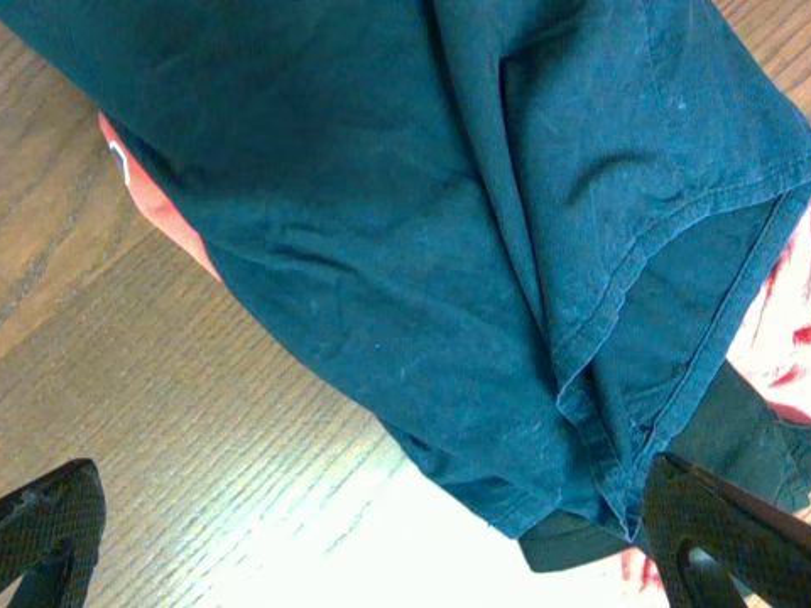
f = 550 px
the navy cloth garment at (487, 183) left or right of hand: Right
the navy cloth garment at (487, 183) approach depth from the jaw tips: 0.144 m
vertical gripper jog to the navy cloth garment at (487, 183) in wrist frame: Up 0.024 m
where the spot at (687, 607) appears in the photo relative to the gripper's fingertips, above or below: Below
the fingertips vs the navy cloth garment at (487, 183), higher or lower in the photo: Lower
